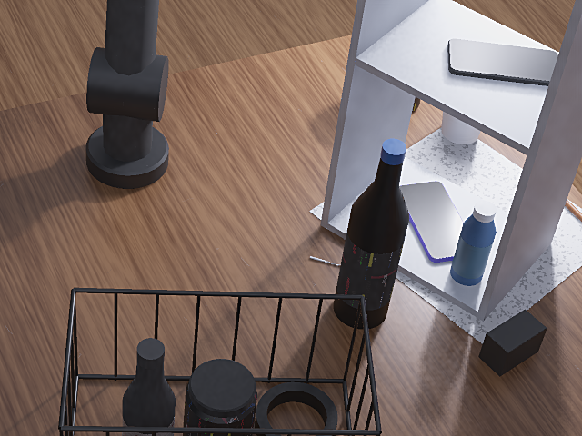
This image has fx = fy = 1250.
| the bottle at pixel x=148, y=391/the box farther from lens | the box |
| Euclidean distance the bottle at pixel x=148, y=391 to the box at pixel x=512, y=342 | 0.5 m |
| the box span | 0.1 m |
